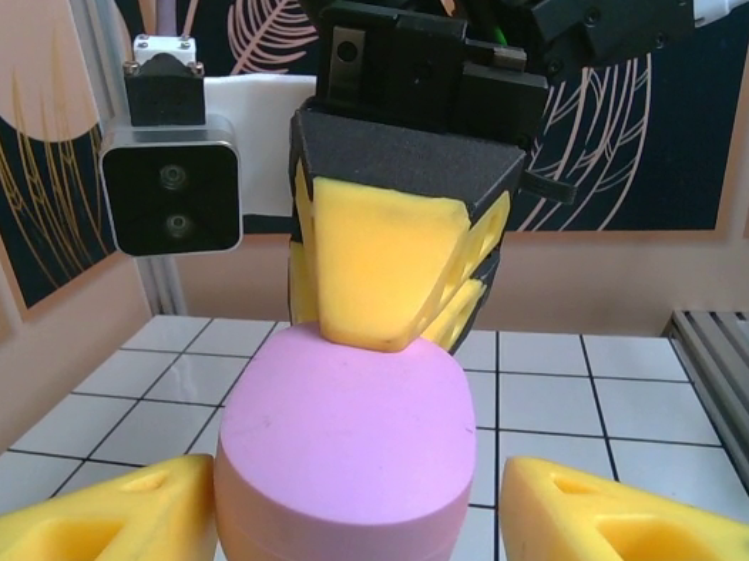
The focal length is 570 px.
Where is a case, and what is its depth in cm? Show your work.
Location: (346, 460)
Edge pixels: (216, 464), (469, 490)
Span in pixels = √((469 − 216)² + (490 − 464)²) = 254 px
Physical span ≈ 3.5 cm
Distance from the camera = focal length × physical span ÷ span in pixels = 570 × 3.5 ÷ 254 = 7.9 cm
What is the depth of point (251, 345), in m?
0.745
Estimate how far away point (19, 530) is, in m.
0.064
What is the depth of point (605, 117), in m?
0.657
